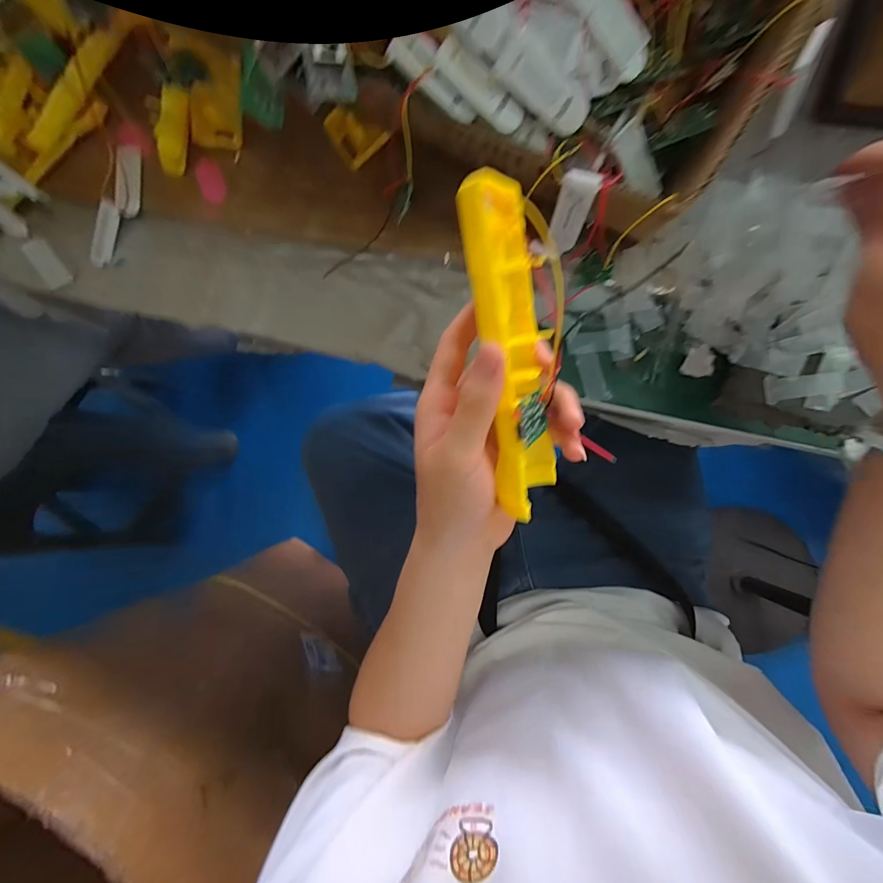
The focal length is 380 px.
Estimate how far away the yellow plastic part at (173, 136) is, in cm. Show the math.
Opposite edges: (172, 83), (170, 176)
Physical size ≈ 8.1 cm
Size in the image = √((172 - 170)² + (176 - 83)²) = 93 px
Depth = focal length × physical size / size in the image = 380 × 8.1 / 93 = 33.1 cm
